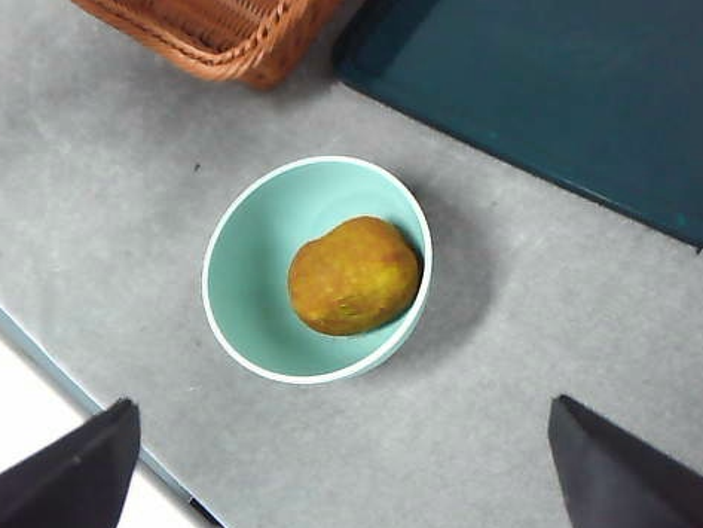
**Estimate depth: the spot at pixel <262, 130>.**
0.437 m

**What is the distance between the camera and the dark rectangular tray at <601, 69>?**
0.378 m

**Between the spot at pixel <553, 278> and the spot at pixel <213, 188>, which is at greater depth?**
The spot at pixel <213, 188>

**How far is the dark rectangular tray at <601, 69> to the spot at pixel <571, 339>?**
0.156 m

**Tell me the distance from the viewpoint to the spot at pixel <571, 339>.**
0.335 m

**Estimate how far from the lens the spot at pixel <402, 484> is.**
0.334 m

**What distance is the spot at pixel <678, 324> from the camera at?**
0.323 m

**Please tell me the depth of the spot at pixel <428, 0> as seen from the camera.**
0.431 m

